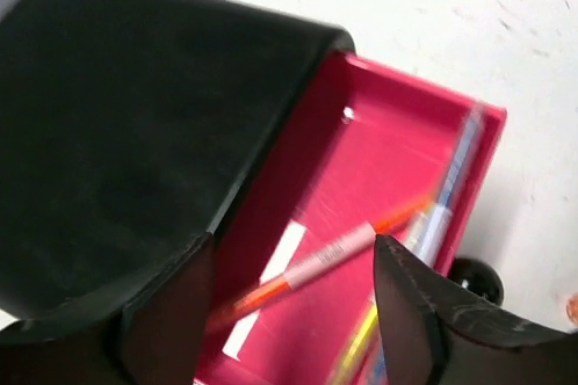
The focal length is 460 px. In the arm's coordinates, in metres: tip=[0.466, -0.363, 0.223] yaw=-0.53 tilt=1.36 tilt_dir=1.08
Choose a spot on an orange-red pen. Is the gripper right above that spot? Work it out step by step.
Orange-red pen: at (359, 238)
Where the gripper would land: (324, 301)
Gap right in the picture ≈ 0.018 m
Gap up in the picture ≈ 0.028 m
Picture right, in the arm's axes = (cos(yaw), sin(yaw)) = (cos(-0.53), sin(-0.53)) = (0.863, -0.506)
Picture up, in the arm's axes = (-sin(yaw), cos(yaw)) = (0.506, 0.863)
Move = gap right * picture right + gap up * picture up = 0.018 * (0.863, -0.506) + 0.028 * (0.506, 0.863) = (0.030, 0.015) m
New position = tip + move = (0.466, -0.363) + (0.030, 0.015) = (0.496, -0.348) m
Length of the move = sqrt(0.030^2 + 0.015^2) = 0.034 m
Lined up (within 0.02 m)? 0.034 >= 0.02, so no
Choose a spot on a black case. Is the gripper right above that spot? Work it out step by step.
Black case: at (120, 110)
Where the gripper would land: (324, 301)
Gap right in the picture ≈ -0.089 m
Gap up in the picture ≈ 0.079 m
Picture right, in the arm's axes = (cos(yaw), sin(yaw)) = (cos(-0.53), sin(-0.53)) = (0.863, -0.506)
Picture up, in the arm's axes = (-sin(yaw), cos(yaw)) = (0.506, 0.863)
Move = gap right * picture right + gap up * picture up = -0.089 * (0.863, -0.506) + 0.079 * (0.506, 0.863) = (-0.037, 0.113) m
New position = tip + move = (0.466, -0.363) + (-0.037, 0.113) = (0.429, -0.250) m
Length of the move = sqrt((-0.037)^2 + 0.113^2) = 0.119 m
Lined up (within 0.02 m)? 0.119 >= 0.02, so no
